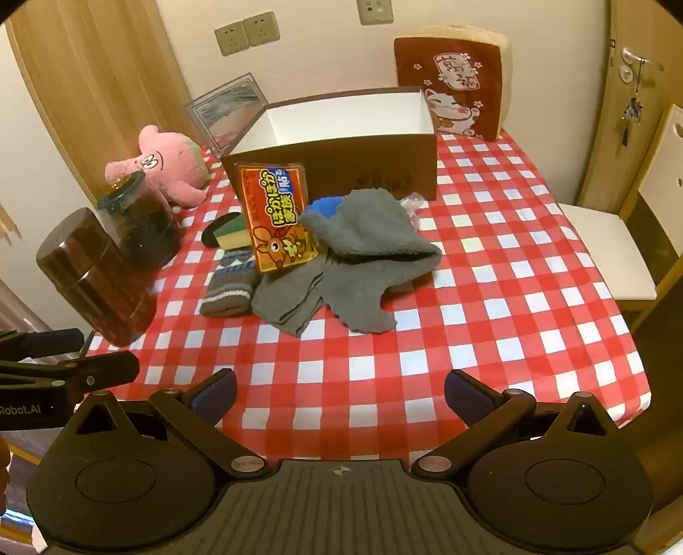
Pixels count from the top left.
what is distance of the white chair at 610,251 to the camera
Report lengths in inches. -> 28.2 in
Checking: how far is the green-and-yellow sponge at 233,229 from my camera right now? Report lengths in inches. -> 17.1 in
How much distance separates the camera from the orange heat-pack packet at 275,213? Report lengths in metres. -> 0.406 m
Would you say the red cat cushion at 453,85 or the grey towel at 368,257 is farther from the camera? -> The red cat cushion
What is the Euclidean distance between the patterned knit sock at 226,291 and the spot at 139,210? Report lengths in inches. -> 8.7 in
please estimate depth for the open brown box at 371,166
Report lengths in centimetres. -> 44.5 cm
